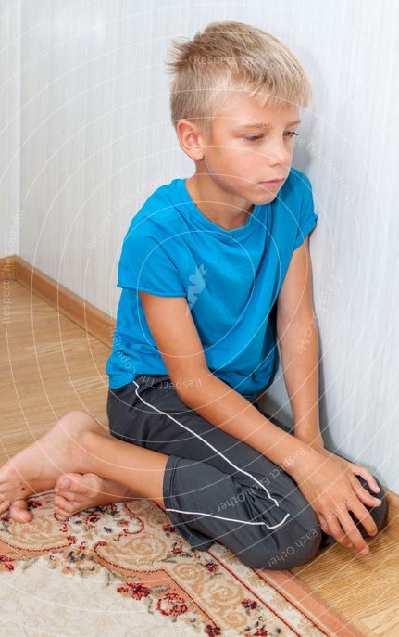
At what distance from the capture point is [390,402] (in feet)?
3.09

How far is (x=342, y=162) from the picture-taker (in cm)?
95

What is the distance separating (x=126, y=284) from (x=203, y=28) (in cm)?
39

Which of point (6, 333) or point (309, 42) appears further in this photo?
point (6, 333)

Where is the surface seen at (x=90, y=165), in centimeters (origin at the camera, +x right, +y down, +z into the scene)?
(-19, -26, 145)

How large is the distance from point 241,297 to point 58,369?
0.44m

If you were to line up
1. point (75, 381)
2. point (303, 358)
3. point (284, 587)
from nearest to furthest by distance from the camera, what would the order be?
point (284, 587) < point (303, 358) < point (75, 381)

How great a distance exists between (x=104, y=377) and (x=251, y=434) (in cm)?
44

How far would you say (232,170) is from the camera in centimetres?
92

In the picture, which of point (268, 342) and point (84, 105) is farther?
point (84, 105)

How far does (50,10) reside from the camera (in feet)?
4.93

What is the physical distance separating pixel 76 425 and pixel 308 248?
34cm

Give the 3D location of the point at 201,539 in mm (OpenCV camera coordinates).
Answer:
(2, 234, 910)

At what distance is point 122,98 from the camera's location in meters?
1.34

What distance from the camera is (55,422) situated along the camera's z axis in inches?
46.2

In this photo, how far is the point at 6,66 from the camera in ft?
5.44

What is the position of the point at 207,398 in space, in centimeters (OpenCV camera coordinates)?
(1, 9, 95)

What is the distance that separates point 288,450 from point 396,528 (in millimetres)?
152

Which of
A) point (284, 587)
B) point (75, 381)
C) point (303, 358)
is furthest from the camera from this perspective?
point (75, 381)

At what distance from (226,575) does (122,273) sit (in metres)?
0.35

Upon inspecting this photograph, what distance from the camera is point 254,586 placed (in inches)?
33.6

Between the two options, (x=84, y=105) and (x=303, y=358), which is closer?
(x=303, y=358)

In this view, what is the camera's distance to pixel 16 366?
1338mm
